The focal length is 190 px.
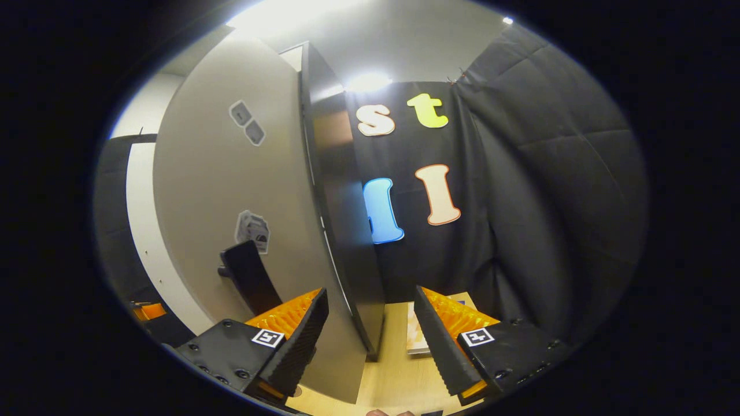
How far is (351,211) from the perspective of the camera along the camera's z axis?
422 millimetres

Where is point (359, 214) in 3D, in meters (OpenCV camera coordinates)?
(-0.029, 0.007, 0.498)

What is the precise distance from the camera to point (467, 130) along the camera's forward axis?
0.792m

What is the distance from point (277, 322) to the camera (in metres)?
0.080

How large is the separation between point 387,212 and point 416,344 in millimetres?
590

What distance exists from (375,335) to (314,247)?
375 millimetres

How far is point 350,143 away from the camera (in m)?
0.513

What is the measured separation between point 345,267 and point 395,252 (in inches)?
20.95

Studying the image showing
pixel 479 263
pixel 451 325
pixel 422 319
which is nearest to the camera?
pixel 451 325

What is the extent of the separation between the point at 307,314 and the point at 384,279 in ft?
2.586

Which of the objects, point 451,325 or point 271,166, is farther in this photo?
point 271,166

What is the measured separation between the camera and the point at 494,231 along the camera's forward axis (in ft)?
2.356

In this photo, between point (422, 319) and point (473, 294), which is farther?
point (473, 294)

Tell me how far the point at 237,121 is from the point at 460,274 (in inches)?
40.41

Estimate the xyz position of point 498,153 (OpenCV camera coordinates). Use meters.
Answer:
(0.570, -0.295, 0.633)

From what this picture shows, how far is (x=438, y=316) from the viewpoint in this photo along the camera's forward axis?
91 millimetres

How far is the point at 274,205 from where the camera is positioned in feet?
0.615

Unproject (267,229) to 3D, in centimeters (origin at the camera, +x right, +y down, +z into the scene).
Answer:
(-10.7, 2.0, 16.8)

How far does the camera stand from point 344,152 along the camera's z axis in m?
0.446

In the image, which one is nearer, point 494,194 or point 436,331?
point 436,331

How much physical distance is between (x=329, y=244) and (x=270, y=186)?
0.520 feet

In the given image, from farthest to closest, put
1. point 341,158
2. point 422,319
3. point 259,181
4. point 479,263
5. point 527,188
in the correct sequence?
1. point 479,263
2. point 527,188
3. point 341,158
4. point 259,181
5. point 422,319

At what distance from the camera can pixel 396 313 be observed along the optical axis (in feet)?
2.313
